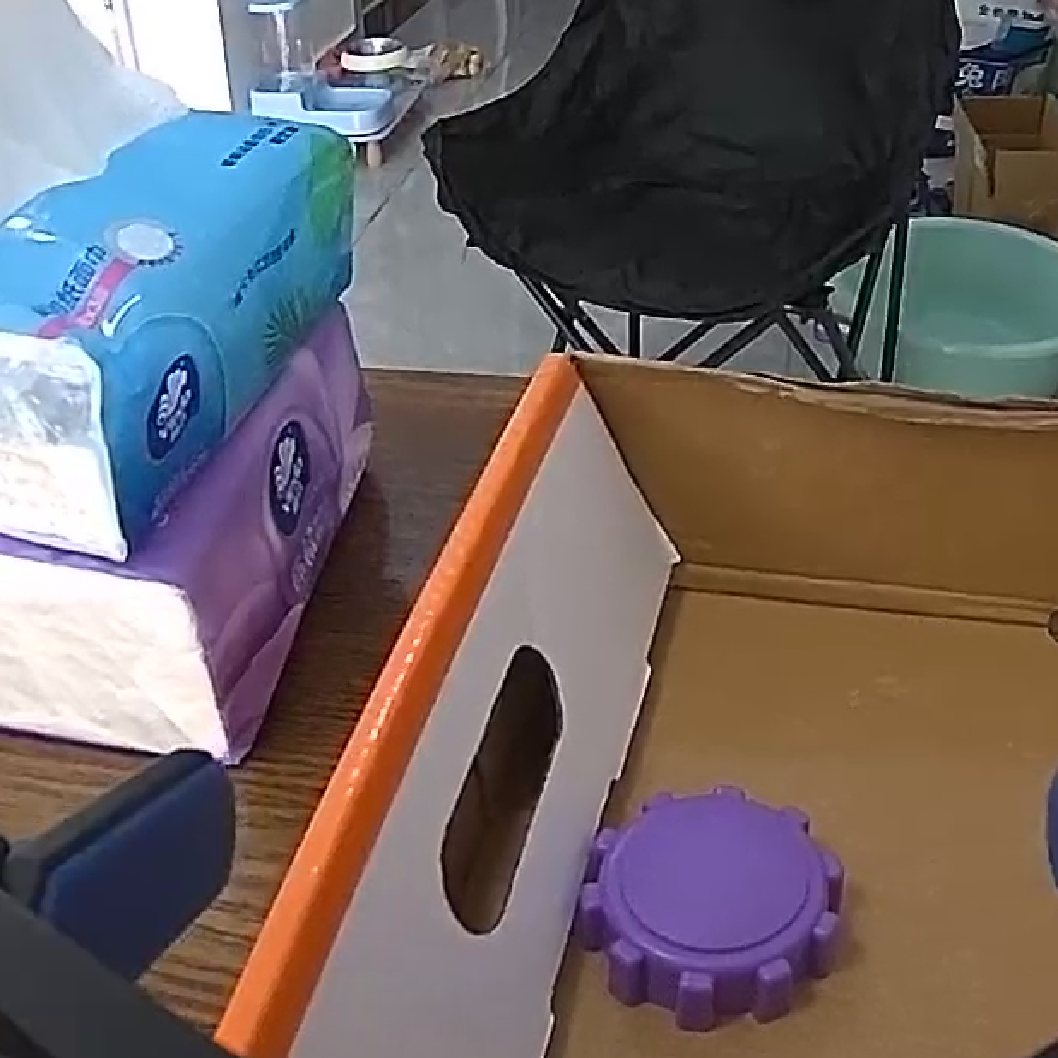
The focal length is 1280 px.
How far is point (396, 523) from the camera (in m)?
0.37
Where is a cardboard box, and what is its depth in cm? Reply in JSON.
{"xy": [1026, 165], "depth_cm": 191.2}
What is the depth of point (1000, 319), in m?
1.73
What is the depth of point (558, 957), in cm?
23.8
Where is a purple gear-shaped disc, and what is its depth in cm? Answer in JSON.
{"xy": [713, 906], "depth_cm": 23.6}
